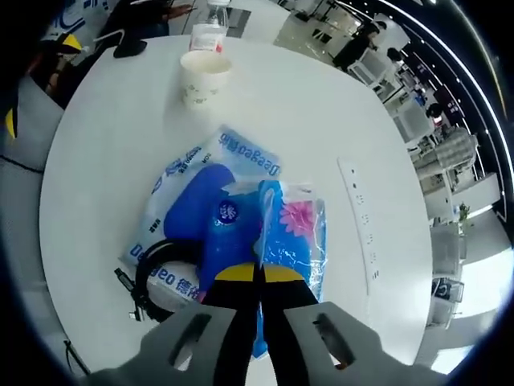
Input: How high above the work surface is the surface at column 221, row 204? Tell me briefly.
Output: It's 6.2cm up.
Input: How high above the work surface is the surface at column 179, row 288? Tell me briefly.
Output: It's 1.6cm up.
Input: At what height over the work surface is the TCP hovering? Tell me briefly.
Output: The drop is 7.5cm.
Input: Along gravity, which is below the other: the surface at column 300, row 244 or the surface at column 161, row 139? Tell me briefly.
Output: The surface at column 161, row 139 is lower.
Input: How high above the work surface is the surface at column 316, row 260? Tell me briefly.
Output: Its height is 8.4cm.
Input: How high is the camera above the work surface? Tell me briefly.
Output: The camera is at 20.2cm.
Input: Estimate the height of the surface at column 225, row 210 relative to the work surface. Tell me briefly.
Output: Its height is 6.4cm.
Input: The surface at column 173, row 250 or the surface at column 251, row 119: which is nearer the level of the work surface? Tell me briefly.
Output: It's the surface at column 251, row 119.
